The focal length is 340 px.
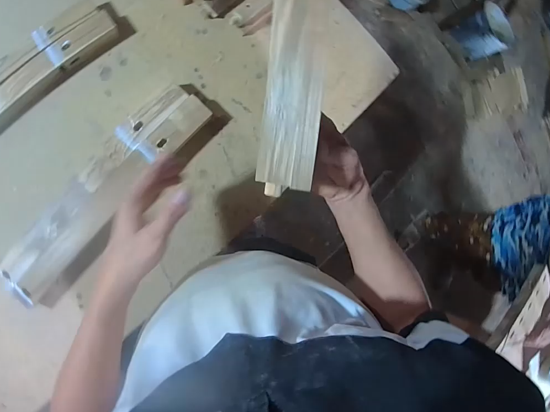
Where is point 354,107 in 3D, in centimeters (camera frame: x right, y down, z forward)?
(15.3, -18.2, 61.2)

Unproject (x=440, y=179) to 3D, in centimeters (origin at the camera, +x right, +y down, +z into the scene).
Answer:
(87.5, -12.5, 163.5)

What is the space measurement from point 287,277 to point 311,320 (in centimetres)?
6.5

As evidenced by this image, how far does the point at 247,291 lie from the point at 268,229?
41.94 inches

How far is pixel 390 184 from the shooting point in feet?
5.214

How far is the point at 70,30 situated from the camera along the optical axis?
16.73 inches

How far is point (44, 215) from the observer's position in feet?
1.464

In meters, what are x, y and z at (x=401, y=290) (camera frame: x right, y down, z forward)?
(0.172, 0.114, 0.427)

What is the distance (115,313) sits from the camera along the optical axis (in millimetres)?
324

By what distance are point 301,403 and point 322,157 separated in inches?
9.77

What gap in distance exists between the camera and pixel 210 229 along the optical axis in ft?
1.811

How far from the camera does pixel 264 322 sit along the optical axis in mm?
298

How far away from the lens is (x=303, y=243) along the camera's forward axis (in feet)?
4.792

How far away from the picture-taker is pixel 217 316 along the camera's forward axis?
31.8cm

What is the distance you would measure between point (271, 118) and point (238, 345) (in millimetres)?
220

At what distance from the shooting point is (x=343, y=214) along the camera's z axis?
45.9 cm

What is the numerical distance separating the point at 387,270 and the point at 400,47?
1484mm
